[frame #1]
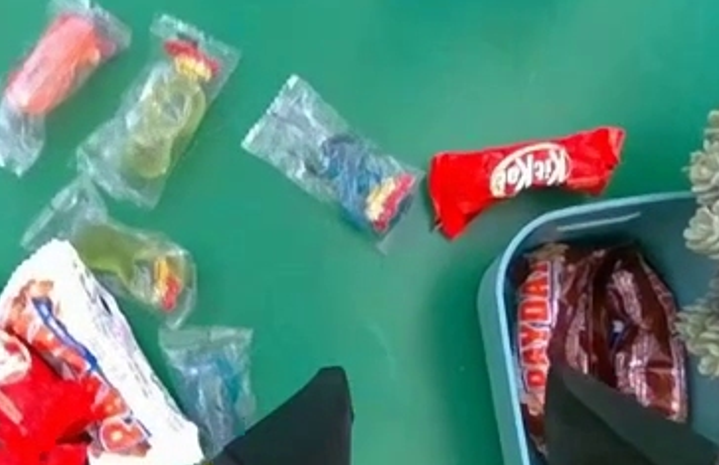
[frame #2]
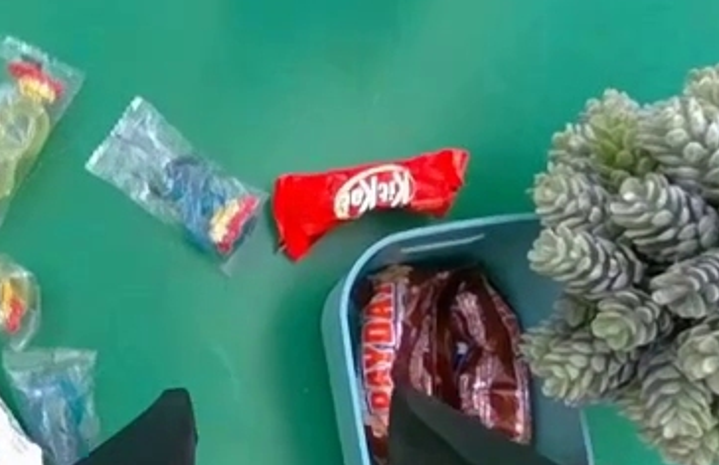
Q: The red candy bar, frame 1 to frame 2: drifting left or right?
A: left
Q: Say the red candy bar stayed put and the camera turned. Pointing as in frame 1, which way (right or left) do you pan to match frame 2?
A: right
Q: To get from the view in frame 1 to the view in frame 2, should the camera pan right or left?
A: right
